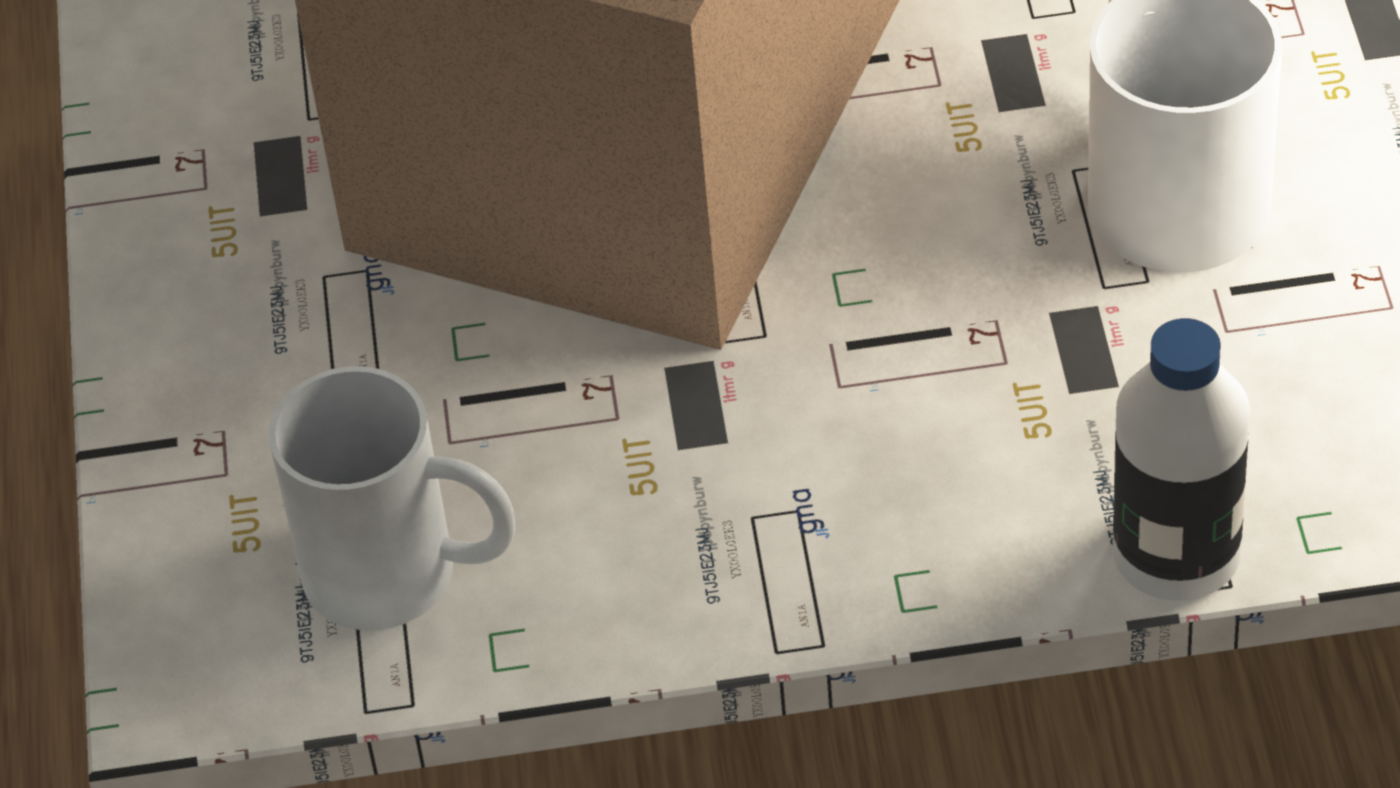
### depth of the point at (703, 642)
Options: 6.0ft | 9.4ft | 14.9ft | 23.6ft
6.0ft

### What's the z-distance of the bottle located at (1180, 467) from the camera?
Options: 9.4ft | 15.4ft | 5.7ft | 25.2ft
5.7ft

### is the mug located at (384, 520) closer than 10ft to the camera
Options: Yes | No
Yes

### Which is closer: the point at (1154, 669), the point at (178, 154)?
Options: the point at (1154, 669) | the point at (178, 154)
the point at (178, 154)

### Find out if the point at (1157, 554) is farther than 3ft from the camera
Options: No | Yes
Yes

